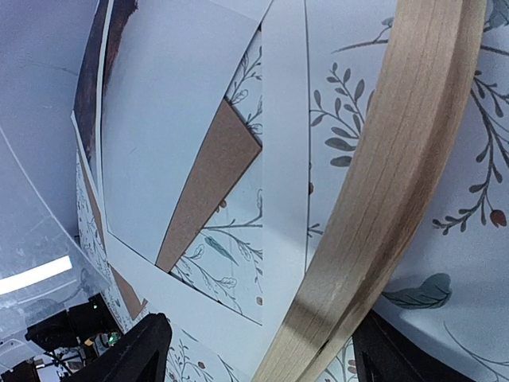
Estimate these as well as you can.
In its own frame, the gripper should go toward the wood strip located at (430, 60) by 1.8 inches to the right and 3.7 inches up.
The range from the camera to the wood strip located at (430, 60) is 2.3 inches.
